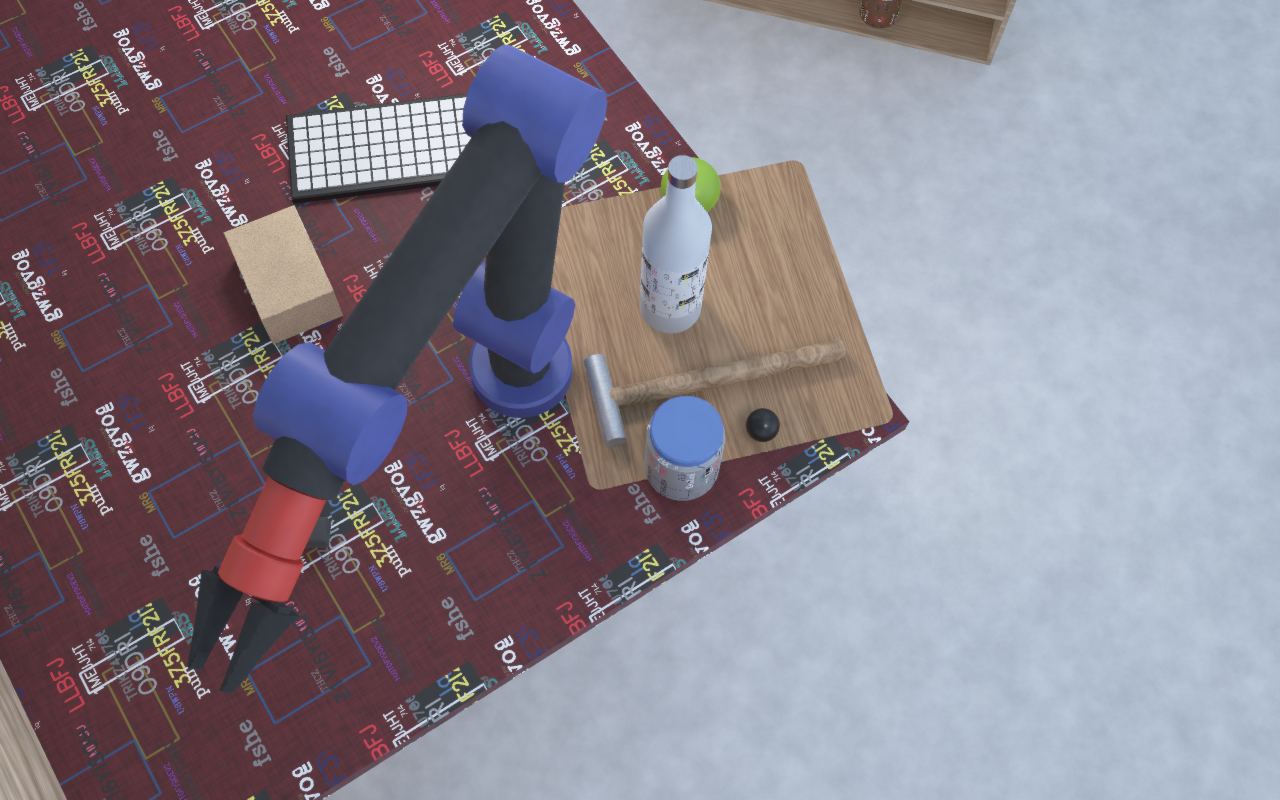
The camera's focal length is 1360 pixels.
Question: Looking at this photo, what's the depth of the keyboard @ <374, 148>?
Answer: 1.7 metres

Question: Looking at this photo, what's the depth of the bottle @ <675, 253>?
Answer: 1.5 metres

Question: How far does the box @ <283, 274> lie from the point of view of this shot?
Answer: 1.6 metres

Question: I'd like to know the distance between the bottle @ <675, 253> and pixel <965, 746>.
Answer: 1.2 metres

